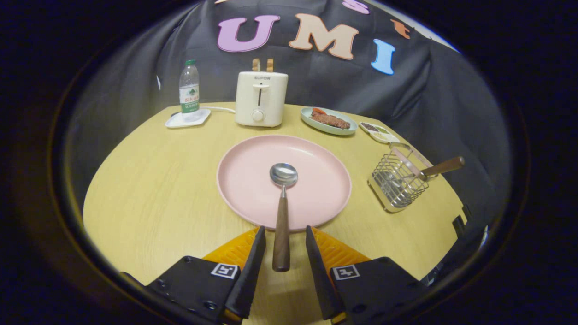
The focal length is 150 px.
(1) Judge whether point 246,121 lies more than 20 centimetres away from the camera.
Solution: yep
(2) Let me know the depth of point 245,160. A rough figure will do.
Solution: 25 centimetres
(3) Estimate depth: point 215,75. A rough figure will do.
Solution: 57 centimetres
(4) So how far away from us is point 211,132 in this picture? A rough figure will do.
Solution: 33 centimetres
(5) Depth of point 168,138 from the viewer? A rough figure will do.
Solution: 29 centimetres
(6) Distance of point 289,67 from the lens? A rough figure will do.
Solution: 61 centimetres
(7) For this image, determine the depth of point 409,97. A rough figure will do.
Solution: 67 centimetres
